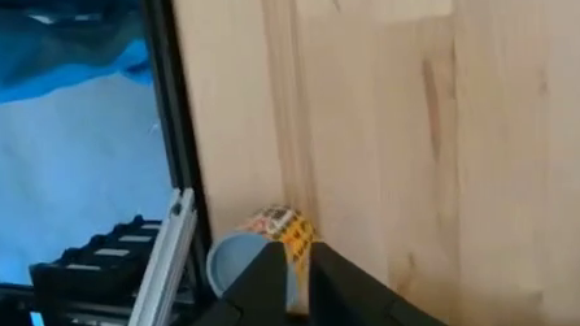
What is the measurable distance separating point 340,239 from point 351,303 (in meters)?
0.23

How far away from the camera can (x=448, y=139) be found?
0.877ft

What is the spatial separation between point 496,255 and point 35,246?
184.0cm

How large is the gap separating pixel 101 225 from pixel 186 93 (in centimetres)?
134.4

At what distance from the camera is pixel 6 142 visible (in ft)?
5.10

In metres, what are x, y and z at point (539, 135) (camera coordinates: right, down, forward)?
(0.142, -0.015, 0.251)

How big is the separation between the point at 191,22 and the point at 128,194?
48.00 inches

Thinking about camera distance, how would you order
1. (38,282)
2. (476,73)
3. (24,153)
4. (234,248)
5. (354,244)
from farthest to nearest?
(24,153) > (38,282) > (354,244) > (234,248) > (476,73)

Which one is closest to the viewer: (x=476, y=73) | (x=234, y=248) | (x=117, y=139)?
(x=476, y=73)

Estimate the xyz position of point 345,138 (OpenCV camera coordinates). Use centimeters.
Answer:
(3.7, -1.6, 28.9)

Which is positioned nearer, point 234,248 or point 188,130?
point 234,248

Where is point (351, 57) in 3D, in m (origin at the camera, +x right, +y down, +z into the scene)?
(0.038, -0.067, 0.276)

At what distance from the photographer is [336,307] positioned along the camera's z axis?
0.09 m

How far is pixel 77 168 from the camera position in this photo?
57.58 inches

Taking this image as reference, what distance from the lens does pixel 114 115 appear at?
134.7cm

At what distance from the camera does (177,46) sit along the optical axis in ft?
1.04

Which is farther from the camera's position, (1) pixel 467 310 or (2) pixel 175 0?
(2) pixel 175 0

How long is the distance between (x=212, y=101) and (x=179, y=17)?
0.216ft

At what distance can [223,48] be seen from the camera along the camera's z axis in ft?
1.00

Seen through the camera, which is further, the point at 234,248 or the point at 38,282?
the point at 38,282

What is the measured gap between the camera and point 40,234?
5.308 feet

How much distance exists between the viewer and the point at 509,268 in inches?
10.71

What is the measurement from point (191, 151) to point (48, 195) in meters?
1.49
